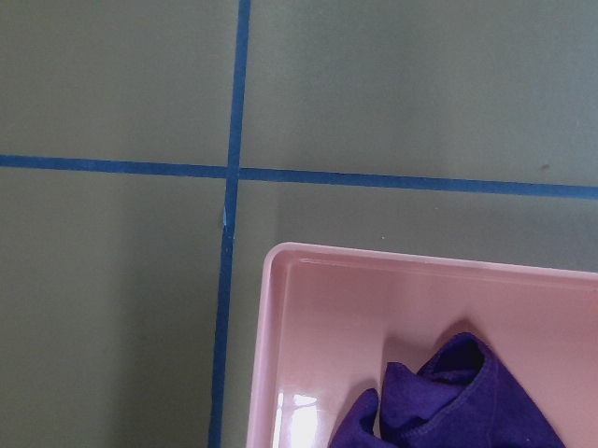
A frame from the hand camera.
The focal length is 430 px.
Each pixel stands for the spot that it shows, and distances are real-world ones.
Q: Please estimate how far the point at (x=347, y=292) lies from the point at (x=320, y=311). A rough figure will do.
A: Roughly 3 centimetres.
Q: The point at (x=212, y=250) is how far from the camera? A rough figure will do.
A: 36 centimetres from the camera.
Q: distance camera the point at (x=149, y=41)
A rough figure will do.
A: Looks like 37 centimetres.
Q: Compute the depth of the point at (x=454, y=337) in camera coordinates. A rough figure will do.
A: 34 centimetres from the camera.
Q: Let me know the depth of the point at (x=320, y=311). A rough figure will do.
A: Roughly 35 centimetres from the viewpoint.
Q: how far away is the point at (x=347, y=292) from the camera in this shot
A rough figure will do.
A: Somewhere near 35 centimetres.
Q: Distance of the point at (x=273, y=184) relative to the point at (x=127, y=369)? A rough figure will do.
A: 19 centimetres or so.
